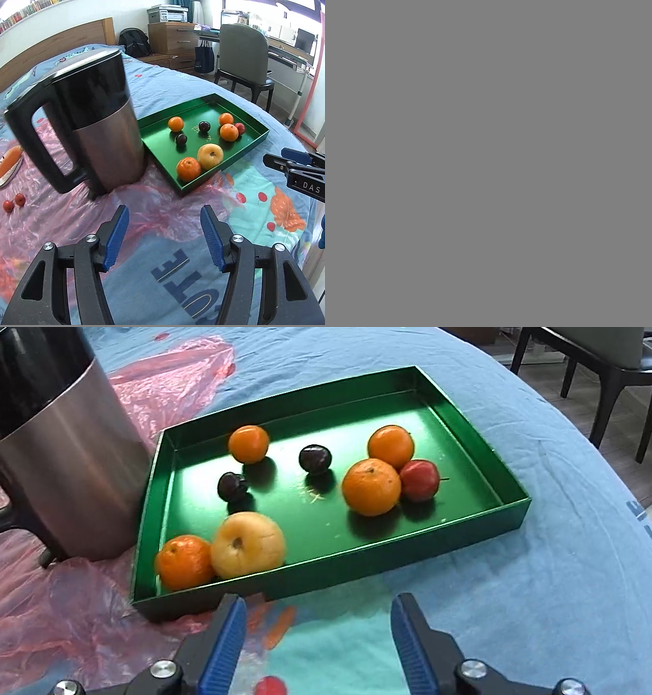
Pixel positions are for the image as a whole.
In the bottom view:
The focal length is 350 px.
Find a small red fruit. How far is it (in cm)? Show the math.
Pixel: (420, 478)
Edge pixels: (417, 459), (423, 503)
Size in the image = sqrt((423 - 417)^2 + (503 - 459)^2) = 44 px
Physical size: about 3.4 cm
Distance = focal length * physical size / size in the image = 350 * 3.4 / 44 = 27.0 cm
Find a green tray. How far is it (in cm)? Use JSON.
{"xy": [385, 561], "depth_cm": 23.2}
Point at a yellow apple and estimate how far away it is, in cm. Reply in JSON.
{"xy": [248, 544], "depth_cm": 22.1}
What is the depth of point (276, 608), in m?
0.231
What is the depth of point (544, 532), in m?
0.224
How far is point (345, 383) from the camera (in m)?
0.366
